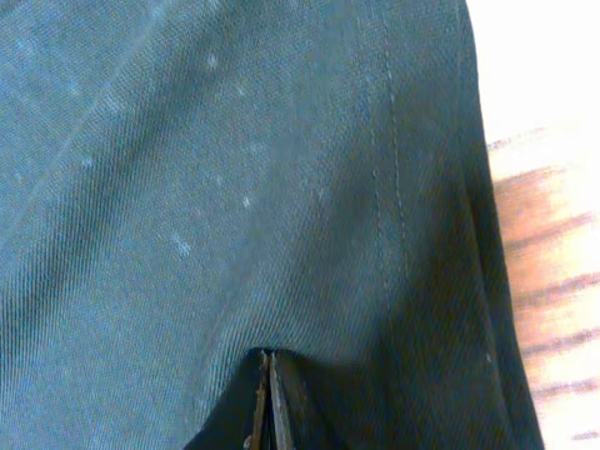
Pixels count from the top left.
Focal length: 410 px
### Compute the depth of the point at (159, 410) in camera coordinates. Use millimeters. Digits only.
99

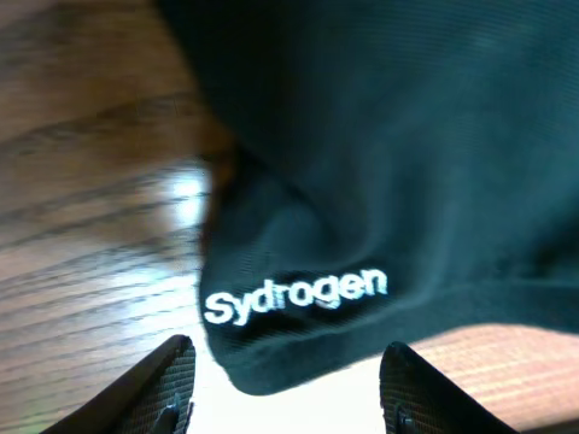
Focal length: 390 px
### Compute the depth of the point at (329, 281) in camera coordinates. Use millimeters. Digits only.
109

